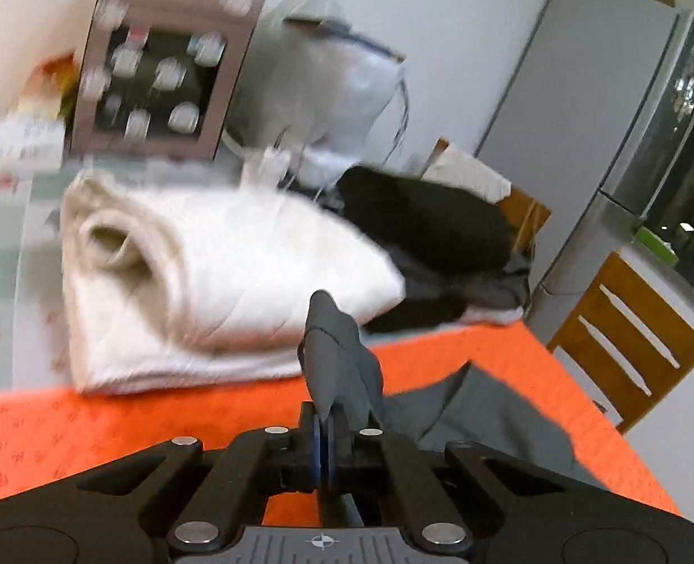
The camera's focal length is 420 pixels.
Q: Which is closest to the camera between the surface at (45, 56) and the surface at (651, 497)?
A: the surface at (651, 497)
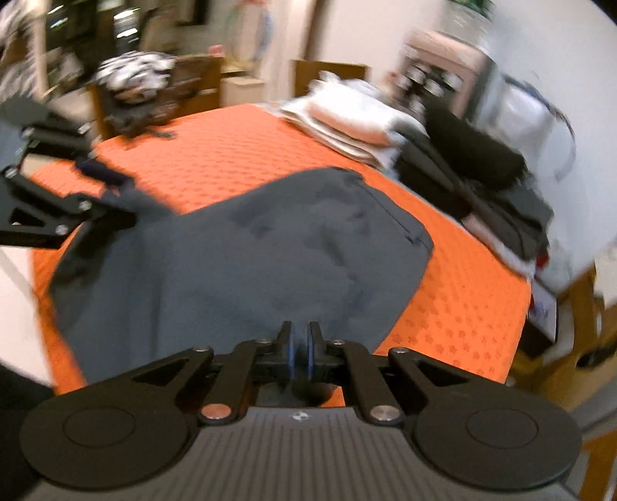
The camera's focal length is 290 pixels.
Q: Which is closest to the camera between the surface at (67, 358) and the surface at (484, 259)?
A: the surface at (67, 358)
